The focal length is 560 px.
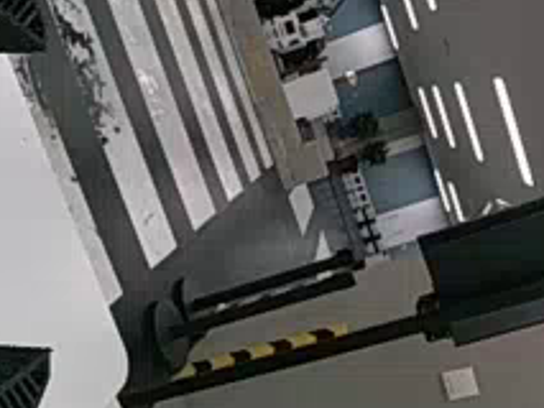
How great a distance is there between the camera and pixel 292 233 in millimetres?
6373

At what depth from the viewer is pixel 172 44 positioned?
13.265 ft

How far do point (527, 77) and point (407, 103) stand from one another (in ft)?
33.838

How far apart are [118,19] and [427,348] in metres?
2.417

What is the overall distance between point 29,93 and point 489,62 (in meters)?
5.564

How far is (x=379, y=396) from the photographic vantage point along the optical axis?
2.404 meters

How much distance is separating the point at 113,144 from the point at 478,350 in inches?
72.92

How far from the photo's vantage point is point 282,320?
283.7 cm

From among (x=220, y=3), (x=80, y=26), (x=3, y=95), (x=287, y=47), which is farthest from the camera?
(x=287, y=47)

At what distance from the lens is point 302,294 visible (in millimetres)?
2348

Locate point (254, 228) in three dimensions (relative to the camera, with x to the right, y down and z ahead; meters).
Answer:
(-0.158, 0.206, 4.748)

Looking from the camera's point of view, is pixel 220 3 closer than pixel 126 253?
No

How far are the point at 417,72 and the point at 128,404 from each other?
37.354 feet

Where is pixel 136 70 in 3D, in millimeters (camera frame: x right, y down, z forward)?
(-789, -780, 3185)

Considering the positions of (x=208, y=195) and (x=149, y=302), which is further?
(x=208, y=195)

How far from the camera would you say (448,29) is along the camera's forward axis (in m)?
7.811

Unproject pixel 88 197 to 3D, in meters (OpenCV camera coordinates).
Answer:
(-0.749, -0.026, 2.230)

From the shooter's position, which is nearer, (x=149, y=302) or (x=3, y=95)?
(x=3, y=95)

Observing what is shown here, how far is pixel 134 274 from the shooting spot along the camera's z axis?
7.947 ft

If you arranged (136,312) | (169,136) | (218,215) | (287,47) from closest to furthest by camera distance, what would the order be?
(136,312) < (169,136) < (218,215) < (287,47)

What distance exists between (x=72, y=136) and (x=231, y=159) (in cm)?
243.8

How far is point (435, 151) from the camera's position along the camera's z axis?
13408 mm

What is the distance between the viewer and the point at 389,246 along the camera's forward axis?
15.665 m
